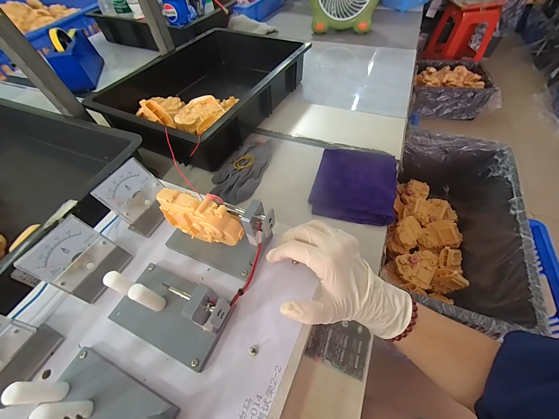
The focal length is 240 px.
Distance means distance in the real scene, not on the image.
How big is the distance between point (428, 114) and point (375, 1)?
43.09 inches

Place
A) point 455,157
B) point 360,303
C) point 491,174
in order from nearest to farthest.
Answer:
point 360,303
point 491,174
point 455,157

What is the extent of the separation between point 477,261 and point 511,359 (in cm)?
48.7

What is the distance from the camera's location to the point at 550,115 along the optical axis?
1.593 meters

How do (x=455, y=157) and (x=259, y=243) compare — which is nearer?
(x=259, y=243)

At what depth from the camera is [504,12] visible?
1887 mm

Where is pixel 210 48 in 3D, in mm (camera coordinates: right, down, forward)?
(-205, -478, 725)

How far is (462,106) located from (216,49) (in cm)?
164.2

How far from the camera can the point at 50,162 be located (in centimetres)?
53.7

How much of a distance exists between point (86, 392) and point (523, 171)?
88.24 inches

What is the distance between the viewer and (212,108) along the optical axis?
491 mm

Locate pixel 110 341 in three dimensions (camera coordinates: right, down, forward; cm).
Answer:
(-17.7, 13.8, 25.5)

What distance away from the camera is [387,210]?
394 millimetres

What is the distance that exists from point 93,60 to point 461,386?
109.7 cm

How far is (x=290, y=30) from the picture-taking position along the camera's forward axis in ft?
3.050

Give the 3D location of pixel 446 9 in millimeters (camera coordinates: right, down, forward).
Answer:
(1325, -1593, 1945)

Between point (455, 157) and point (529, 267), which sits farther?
point (455, 157)

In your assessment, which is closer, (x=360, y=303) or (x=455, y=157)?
(x=360, y=303)

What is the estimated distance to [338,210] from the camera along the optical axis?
1.345 feet

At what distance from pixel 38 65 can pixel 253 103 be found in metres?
0.364

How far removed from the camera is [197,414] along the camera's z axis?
0.218m

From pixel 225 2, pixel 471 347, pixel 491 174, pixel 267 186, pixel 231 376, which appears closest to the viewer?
pixel 231 376

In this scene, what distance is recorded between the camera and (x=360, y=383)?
277 mm
